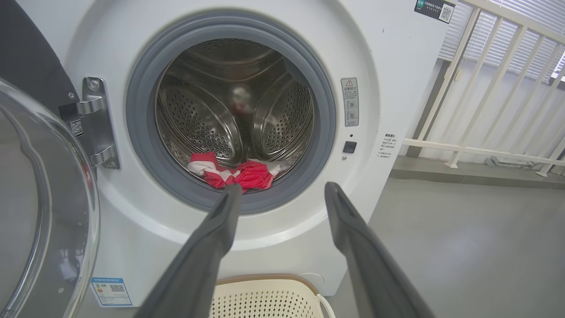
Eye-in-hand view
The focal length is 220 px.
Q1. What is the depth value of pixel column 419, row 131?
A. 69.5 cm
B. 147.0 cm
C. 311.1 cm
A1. B.

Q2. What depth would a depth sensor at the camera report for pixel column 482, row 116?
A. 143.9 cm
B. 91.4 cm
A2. A.

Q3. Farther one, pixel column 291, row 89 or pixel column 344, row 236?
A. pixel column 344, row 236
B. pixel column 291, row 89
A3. B.

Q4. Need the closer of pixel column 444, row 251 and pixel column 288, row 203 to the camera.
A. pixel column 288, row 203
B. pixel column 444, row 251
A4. A.

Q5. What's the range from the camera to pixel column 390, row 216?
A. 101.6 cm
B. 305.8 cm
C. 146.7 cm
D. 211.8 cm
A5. A.

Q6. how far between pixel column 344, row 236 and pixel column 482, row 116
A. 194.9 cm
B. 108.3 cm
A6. A.

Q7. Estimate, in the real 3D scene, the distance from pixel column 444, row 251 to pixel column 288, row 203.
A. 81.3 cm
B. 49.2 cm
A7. A.

